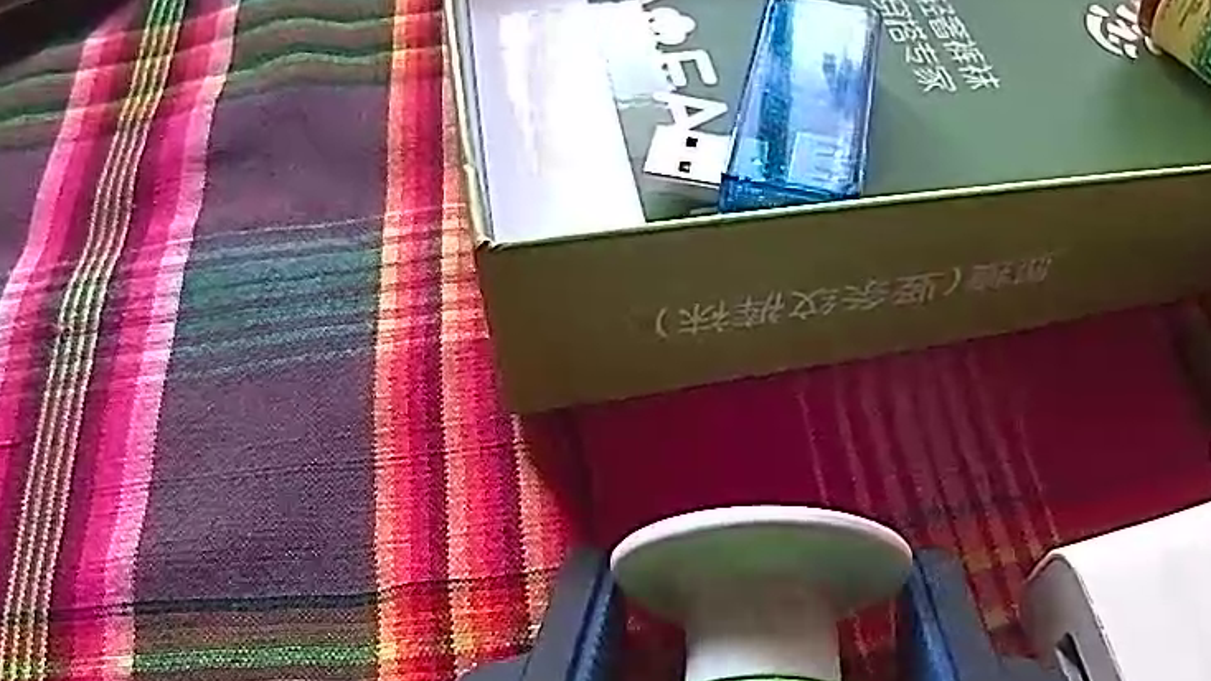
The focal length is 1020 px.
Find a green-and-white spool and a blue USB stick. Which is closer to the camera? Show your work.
Green-and-white spool: pixel (763, 652), depth ≈ 10.2 cm
Blue USB stick: pixel (794, 98), depth ≈ 16.5 cm
Compare the depths: 10.2 < 16.5
Closer to the camera: green-and-white spool
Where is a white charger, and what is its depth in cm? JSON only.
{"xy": [1210, 625], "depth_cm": 11.1}
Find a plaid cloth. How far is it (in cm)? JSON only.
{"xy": [93, 353], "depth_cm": 14.3}
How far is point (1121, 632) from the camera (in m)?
0.110
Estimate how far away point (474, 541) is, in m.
0.132
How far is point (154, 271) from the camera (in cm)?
15.4
